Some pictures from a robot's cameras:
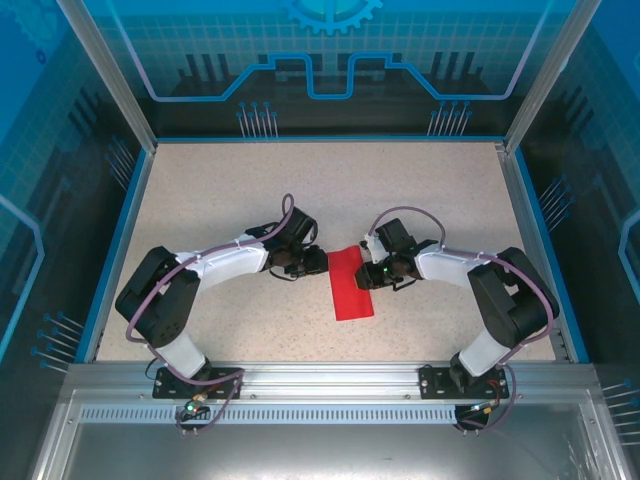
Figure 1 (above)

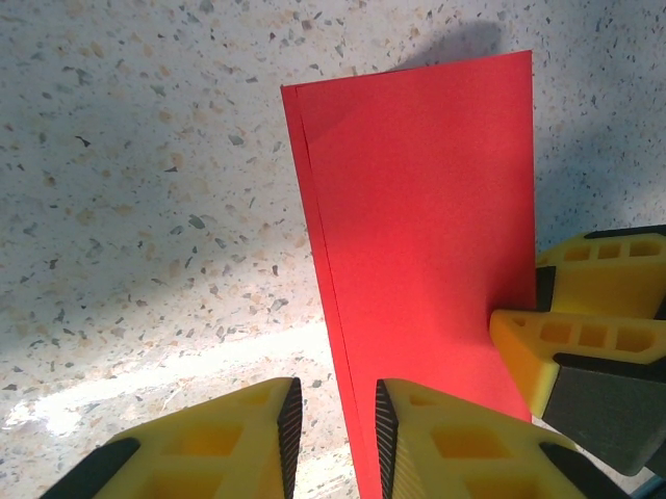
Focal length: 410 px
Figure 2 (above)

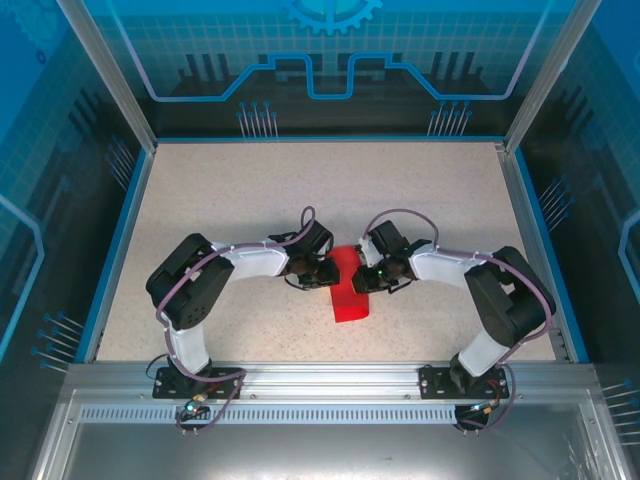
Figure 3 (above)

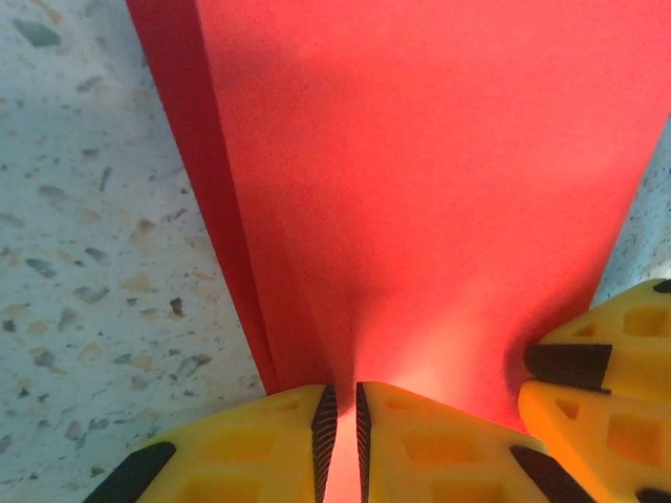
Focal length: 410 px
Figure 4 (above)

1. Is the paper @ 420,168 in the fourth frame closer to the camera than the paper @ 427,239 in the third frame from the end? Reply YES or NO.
YES
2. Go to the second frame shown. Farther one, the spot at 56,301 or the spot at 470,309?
the spot at 470,309
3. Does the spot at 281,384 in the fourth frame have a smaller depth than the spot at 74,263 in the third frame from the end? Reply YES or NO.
YES
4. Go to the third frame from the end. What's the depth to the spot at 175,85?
10.7 cm
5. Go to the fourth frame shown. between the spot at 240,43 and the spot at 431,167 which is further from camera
the spot at 431,167
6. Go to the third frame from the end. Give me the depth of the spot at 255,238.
12.7 cm
